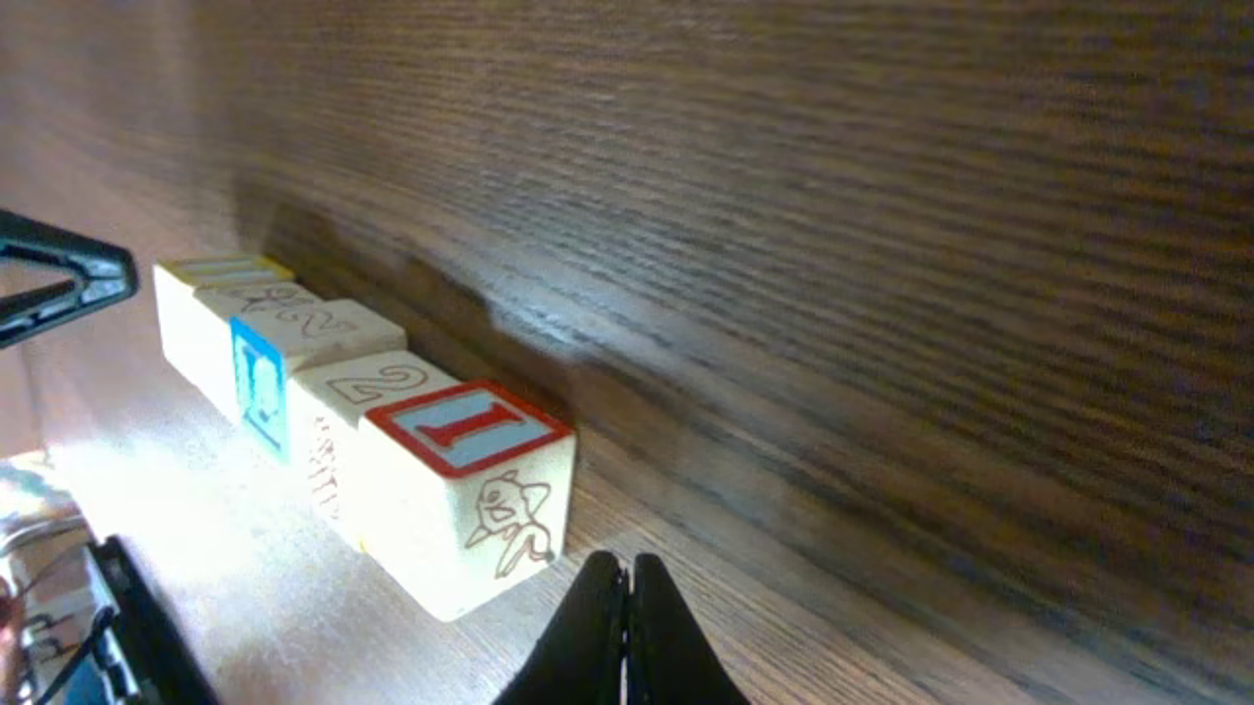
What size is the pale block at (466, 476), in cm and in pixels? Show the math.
True span ~ 4.4 cm
Edges: (461, 384), (475, 606)
Span in pixels = sqrt((475 - 461)**2 + (606 - 384)**2) = 222 px
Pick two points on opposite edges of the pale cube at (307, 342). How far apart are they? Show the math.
True span ~ 3.8 cm
Edges: (241, 406), (352, 300)
Span in pixels = sqrt((352 - 241)**2 + (406 - 300)**2) = 153 px
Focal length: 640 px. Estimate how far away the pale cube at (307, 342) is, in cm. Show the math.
Distance from the camera = focal length * true span / span in pixels = 640 * 3.8 / 153 = 15.9 cm
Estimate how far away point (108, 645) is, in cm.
44.2
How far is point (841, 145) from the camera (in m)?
0.083
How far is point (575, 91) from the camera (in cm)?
11.1
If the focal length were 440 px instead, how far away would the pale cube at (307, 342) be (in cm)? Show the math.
Distance from the camera = focal length * true span / span in pixels = 440 * 3.8 / 153 = 10.9 cm
